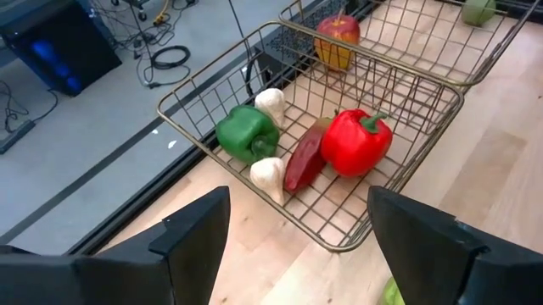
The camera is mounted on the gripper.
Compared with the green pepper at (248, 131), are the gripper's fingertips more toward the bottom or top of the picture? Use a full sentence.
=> The gripper's fingertips are nearer the bottom of the picture than the green pepper at (248, 131).
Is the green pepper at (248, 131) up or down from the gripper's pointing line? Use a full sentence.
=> To aim directly at the green pepper at (248, 131), the end effector must shift, in its own frame, down.
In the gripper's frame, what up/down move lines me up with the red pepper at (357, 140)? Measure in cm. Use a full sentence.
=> The TCP, moving up or down in the gripper frame to center on the red pepper at (357, 140), needs to go 3.8 centimeters down.
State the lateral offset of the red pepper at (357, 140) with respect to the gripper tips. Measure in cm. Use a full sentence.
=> The left/right displacement of the red pepper at (357, 140) relative to the tool tip is 8.7 centimeters to the right.
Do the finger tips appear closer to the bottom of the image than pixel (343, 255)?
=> No.
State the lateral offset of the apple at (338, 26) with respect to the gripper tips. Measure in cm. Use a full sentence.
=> The left/right displacement of the apple at (338, 26) relative to the tool tip is 9.1 centimeters to the right.
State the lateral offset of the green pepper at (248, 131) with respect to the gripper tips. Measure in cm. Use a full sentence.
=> The left/right displacement of the green pepper at (248, 131) relative to the tool tip is 4.4 centimeters to the left.
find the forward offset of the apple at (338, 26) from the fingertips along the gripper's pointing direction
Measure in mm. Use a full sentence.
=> The remaining forward travel before the fingers are even with the apple at (338, 26) is 382 millimeters.
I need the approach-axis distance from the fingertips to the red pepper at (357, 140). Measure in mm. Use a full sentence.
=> The gripper's remaining advance to be level with the red pepper at (357, 140) is 212 millimeters.
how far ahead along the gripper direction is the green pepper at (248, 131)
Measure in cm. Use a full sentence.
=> The axial distance from the jaws to the green pepper at (248, 131) is 24.7 centimeters.
